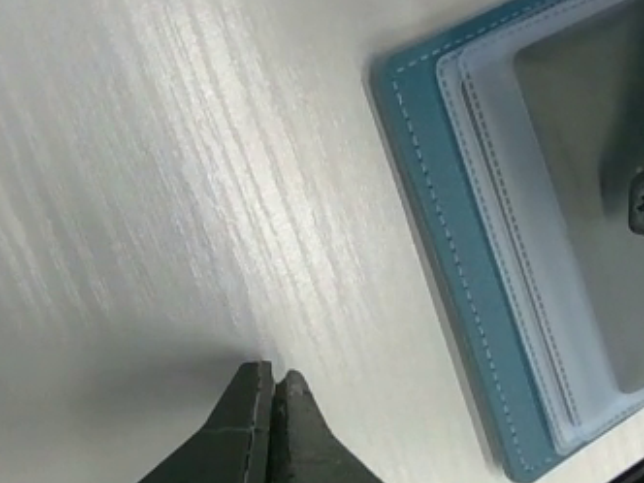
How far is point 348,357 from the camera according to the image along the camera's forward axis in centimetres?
15.8

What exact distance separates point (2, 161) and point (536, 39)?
0.359 ft

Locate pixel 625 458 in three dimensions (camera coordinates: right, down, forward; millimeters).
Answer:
(80, 58, 203)

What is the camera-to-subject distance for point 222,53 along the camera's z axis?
137 millimetres

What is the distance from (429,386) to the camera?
16.9cm

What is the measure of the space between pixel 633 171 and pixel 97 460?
0.423ft

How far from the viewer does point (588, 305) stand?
17.8 centimetres

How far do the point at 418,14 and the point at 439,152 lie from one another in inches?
1.08

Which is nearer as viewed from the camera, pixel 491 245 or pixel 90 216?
pixel 90 216

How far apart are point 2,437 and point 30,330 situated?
2.0 cm

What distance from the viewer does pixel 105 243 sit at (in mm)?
132

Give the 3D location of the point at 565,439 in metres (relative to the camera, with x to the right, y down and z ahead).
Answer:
(0.059, 0.048, 0.185)

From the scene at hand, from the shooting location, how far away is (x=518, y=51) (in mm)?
163

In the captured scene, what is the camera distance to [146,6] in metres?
0.13

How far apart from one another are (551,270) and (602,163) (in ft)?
0.08

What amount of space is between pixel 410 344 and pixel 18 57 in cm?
9.6

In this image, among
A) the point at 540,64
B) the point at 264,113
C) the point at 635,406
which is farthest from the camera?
the point at 635,406

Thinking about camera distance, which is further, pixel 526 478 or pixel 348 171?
pixel 526 478

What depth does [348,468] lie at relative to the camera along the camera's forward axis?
0.09 meters

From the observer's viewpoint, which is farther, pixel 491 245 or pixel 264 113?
pixel 491 245

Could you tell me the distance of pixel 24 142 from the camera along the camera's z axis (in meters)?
0.12

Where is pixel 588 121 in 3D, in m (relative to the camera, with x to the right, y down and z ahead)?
(0.057, -0.025, 0.169)

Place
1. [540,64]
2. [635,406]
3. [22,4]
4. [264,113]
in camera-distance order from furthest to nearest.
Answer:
[635,406]
[540,64]
[264,113]
[22,4]
